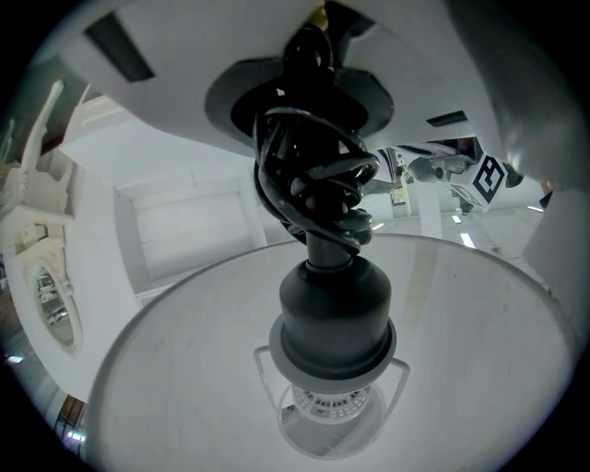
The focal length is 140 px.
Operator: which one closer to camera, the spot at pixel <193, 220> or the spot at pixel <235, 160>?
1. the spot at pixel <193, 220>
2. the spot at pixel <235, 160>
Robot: 2
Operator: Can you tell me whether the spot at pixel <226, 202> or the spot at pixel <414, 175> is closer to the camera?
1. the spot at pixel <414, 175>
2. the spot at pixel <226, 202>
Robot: 1
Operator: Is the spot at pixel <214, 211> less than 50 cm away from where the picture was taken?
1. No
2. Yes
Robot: 1
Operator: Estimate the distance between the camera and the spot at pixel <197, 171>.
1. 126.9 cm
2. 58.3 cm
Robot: 2
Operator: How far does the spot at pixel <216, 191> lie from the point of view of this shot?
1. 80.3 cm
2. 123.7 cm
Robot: 1
